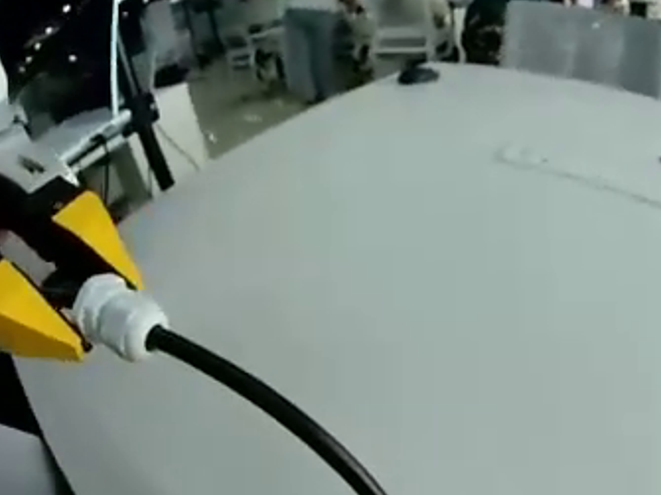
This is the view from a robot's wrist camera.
- depth at the gland @ (117,320) (mm): 109
- the gland @ (117,320) / the surface at (379,66) distance (mm): 3191
- more distant of the surface at (172,4) / the surface at (512,442): surface at (172,4)
- proximity winner the surface at (322,164) vs the surface at (342,273): surface at (342,273)
- closer to viewer the surface at (141,8) vs the surface at (433,235): surface at (433,235)
- estimated 3D distance, the surface at (322,164) to the surface at (141,8) (mm): 5381
- the surface at (379,66) depth (mm): 2947
